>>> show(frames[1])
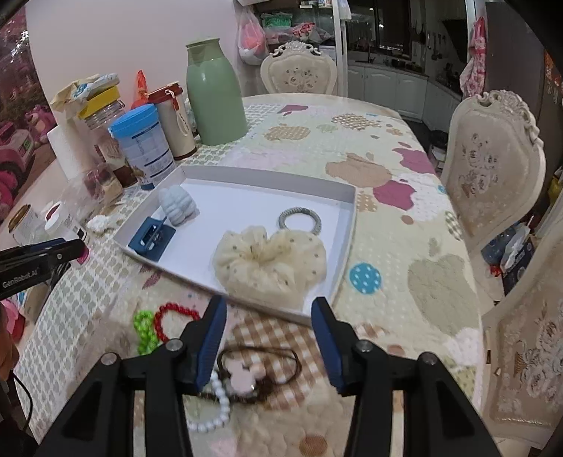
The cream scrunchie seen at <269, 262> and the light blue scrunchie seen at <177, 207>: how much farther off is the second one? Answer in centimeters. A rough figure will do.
About 8 cm.

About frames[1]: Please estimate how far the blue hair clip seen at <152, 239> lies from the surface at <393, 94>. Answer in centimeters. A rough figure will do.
About 336 cm.

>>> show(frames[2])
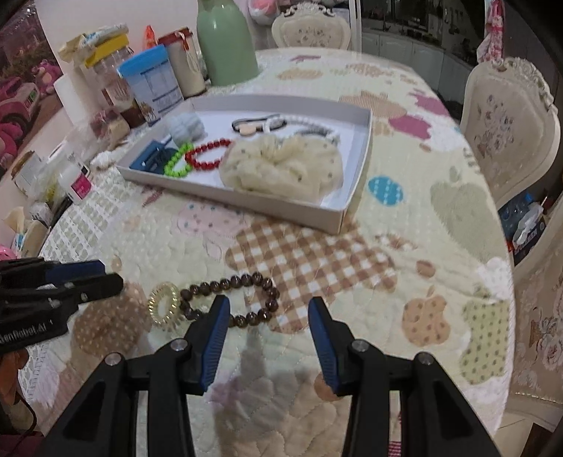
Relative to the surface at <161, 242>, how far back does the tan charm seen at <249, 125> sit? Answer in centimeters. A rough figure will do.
About 9 cm.

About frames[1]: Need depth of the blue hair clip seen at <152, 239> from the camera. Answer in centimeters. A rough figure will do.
About 29 cm.

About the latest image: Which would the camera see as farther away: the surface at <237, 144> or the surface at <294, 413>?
The surface at <237, 144>.

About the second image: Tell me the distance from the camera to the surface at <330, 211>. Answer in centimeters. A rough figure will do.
About 18 cm.

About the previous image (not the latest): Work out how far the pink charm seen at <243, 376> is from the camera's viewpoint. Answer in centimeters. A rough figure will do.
About 18 cm.

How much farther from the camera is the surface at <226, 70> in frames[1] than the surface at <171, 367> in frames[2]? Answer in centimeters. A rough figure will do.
37 cm.

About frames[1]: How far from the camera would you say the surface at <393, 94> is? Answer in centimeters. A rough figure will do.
About 246 cm.

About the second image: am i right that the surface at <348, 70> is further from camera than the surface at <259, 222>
Yes.

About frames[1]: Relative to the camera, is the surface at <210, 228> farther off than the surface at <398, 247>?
Yes.

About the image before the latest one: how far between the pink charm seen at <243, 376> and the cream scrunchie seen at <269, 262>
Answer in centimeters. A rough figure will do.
About 12 cm.

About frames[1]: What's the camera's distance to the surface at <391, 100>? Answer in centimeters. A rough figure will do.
About 253 cm.

